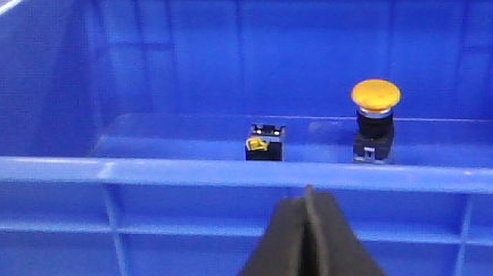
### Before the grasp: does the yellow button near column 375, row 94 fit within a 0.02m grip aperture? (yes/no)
No

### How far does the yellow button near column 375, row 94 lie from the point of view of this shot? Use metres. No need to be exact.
0.44

